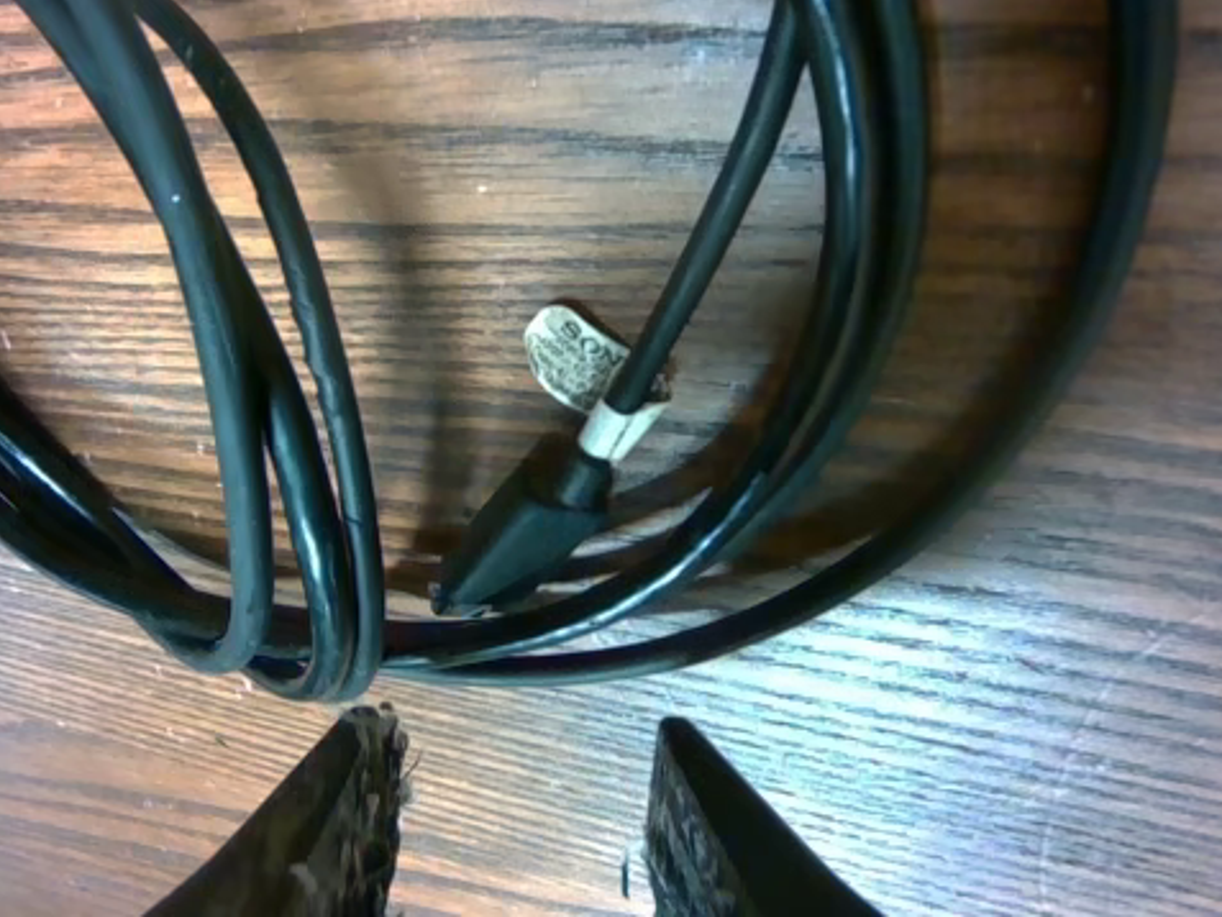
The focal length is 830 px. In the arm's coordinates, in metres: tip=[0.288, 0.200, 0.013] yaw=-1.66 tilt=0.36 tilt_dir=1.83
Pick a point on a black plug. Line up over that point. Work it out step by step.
Black plug: at (539, 516)
Spot straight below the gripper: (578, 655)
Gap right in the image ≈ -0.004 m
Gap up in the image ≈ 0.023 m
Image right, in the arm's axes = (cos(yaw), sin(yaw)) = (cos(-1.66), sin(-1.66)) = (-0.089, -0.996)
Image up, in the arm's axes = (-sin(yaw), cos(yaw)) = (0.996, -0.089)
Move = gap right × image right + gap up × image up = -0.004 × (-0.089, -0.996) + 0.023 × (0.996, -0.089) = (0.023, 0.002) m
New position = tip + move = (0.288, 0.200) + (0.023, 0.002) = (0.311, 0.202) m
Distance to move = √(0.023² + 0.002²) = 0.023 m
Lined up before moving (within 0.02 m)? 0.023 ≥ 0.02, so no
